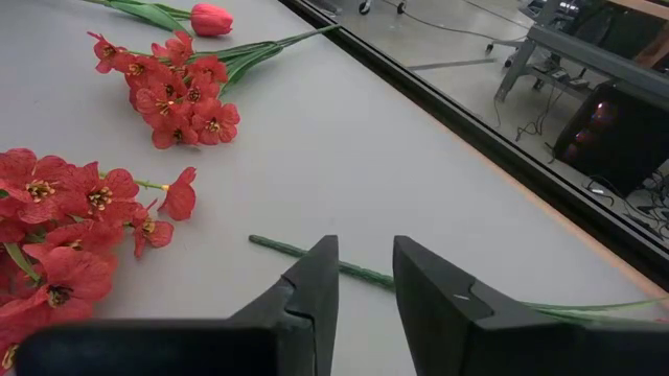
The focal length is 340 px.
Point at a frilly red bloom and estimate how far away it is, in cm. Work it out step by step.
Location: (180, 198)
Edge pixels: (172, 217), (193, 168)
Size in pixels = √((193 - 172)² + (217 - 168)²) = 53 px
True size ≈ 3.2 cm
Depth = focal length × true size / size in pixels = 340 × 3.2 / 53 = 20.5 cm
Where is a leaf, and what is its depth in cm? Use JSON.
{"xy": [15, 252], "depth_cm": 13.3}
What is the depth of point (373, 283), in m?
0.190
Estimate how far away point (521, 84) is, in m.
2.866
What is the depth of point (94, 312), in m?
0.154
